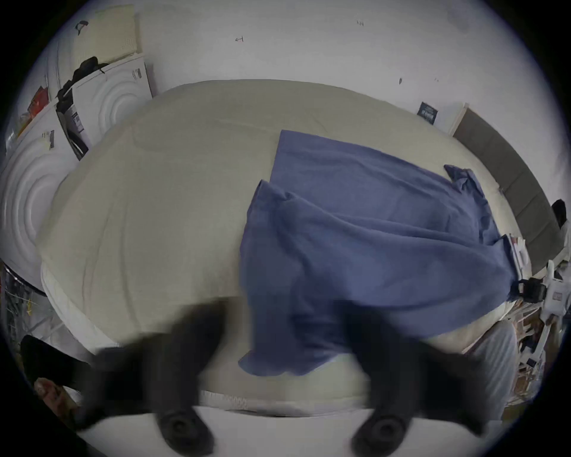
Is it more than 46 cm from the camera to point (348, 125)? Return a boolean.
false
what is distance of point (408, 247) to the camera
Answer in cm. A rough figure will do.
Measured from the camera, point (408, 247) is 18 cm away.
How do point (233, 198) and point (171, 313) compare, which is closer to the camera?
Between point (171, 313) and point (233, 198), the nearer to the camera turns out to be point (171, 313).
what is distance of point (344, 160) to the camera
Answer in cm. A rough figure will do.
The image puts point (344, 160) at a depth of 24 cm.
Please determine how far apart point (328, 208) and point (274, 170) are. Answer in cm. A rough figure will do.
The direct distance between point (328, 208) and point (274, 170) works out to 9 cm.
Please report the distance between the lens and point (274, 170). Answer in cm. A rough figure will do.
Seen from the camera, point (274, 170) lies at a depth of 22 cm.
